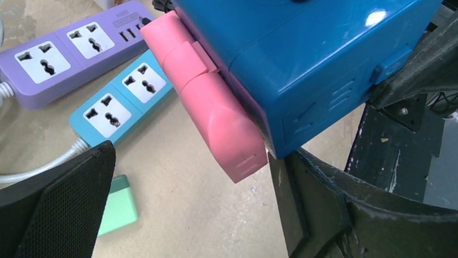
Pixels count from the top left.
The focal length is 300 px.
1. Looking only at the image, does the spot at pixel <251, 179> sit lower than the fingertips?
yes
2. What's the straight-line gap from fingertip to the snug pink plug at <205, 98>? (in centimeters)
6.3 cm
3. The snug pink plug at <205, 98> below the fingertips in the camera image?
no
